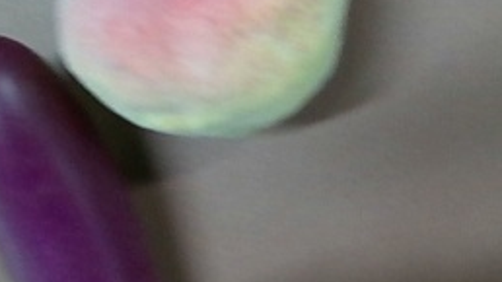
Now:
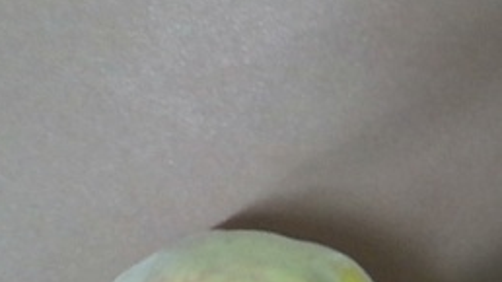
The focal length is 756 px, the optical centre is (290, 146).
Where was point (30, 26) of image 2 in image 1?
out of view
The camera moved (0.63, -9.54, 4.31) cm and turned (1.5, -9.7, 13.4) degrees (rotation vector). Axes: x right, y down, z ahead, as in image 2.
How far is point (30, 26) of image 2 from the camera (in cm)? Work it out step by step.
Same point in image 1: out of view, so can't triangulate
Depth ~ 18.6 cm
